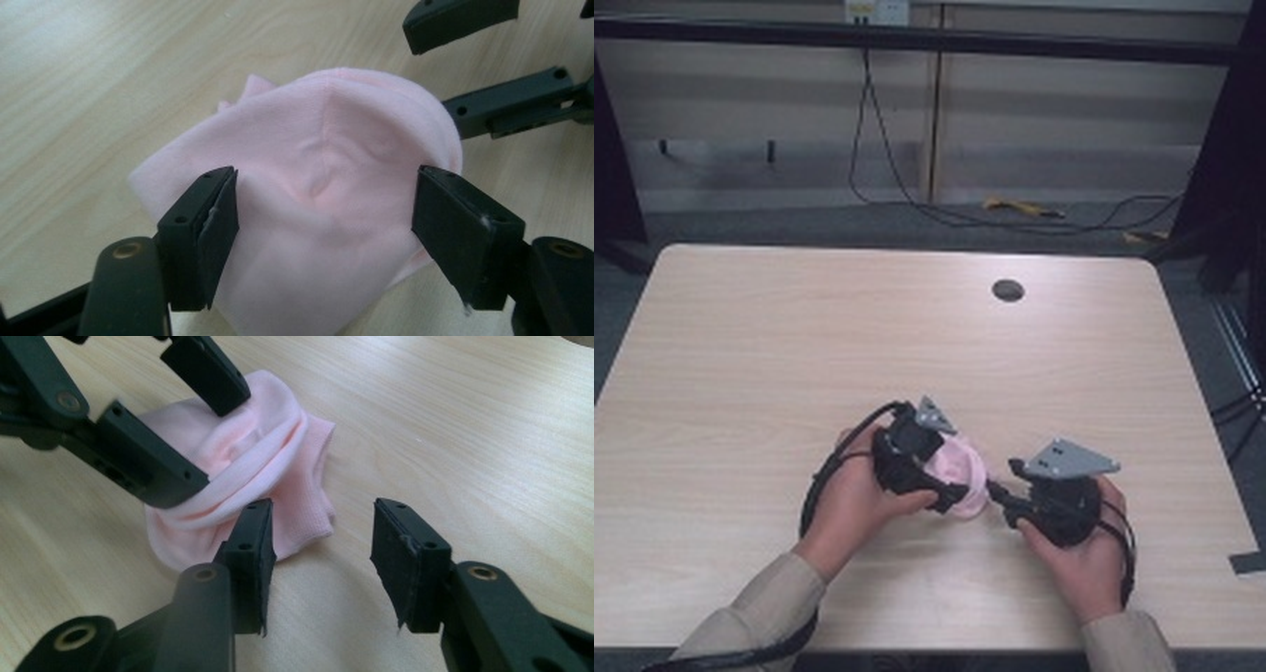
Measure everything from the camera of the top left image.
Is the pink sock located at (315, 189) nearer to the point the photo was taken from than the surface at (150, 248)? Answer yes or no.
No.
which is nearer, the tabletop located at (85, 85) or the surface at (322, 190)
The surface at (322, 190).
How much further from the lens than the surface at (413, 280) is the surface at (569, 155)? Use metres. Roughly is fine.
0.03 m.
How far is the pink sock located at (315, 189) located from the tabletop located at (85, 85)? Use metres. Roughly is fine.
0.12 m.
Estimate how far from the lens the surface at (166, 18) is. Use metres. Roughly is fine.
0.15 m.
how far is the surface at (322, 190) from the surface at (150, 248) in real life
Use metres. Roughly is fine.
0.05 m.
